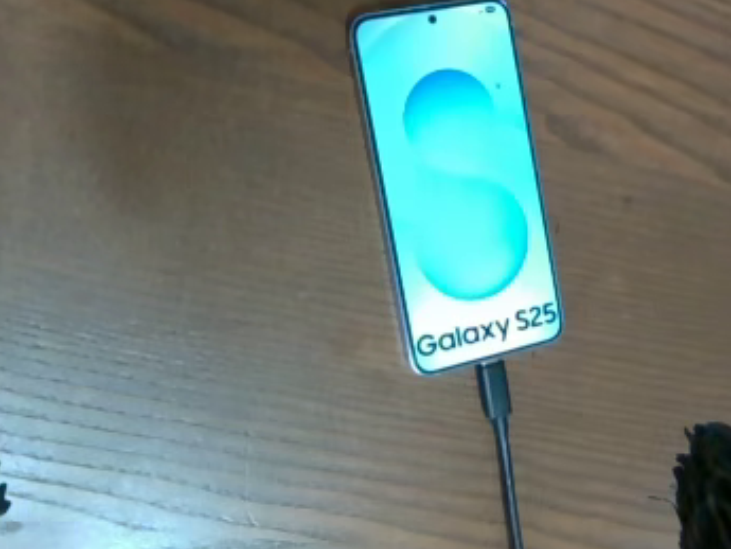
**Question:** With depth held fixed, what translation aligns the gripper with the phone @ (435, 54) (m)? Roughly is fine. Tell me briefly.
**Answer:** Slide 0.05 m to the right and 0.01 m up.

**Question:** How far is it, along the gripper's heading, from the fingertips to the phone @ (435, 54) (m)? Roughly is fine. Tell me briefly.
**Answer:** Looks like 0.21 m.

